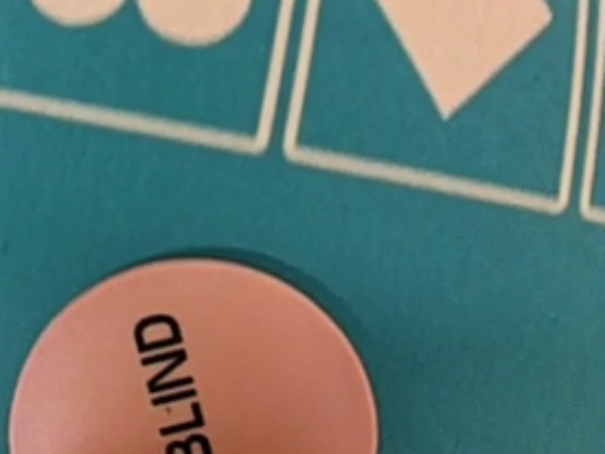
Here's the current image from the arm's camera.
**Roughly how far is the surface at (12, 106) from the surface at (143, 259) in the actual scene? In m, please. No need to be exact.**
0.03m

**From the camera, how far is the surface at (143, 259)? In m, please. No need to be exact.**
0.10m

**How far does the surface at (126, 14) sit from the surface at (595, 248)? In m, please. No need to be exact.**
0.08m

